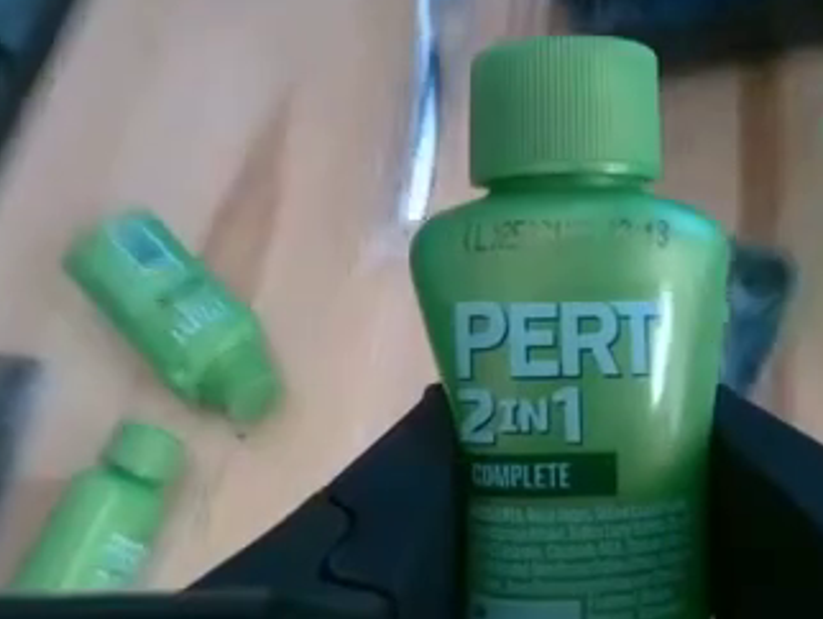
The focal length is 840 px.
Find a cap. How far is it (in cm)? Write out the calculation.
Location: (563, 103)
Opposite edges: (470, 111), (657, 108)
Size in pixels = √((657 − 470)² + (111 − 108)²) = 187 px
Actual size ≈ 2.1 cm
Distance from the camera = focal length × actual size ÷ size in pixels = 840 × 2.1 ÷ 187 = 9.4 cm
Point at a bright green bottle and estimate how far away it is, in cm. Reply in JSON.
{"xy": [566, 323], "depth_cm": 8.7}
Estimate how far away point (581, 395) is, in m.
0.086
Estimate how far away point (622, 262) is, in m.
0.087
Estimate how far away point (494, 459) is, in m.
0.088
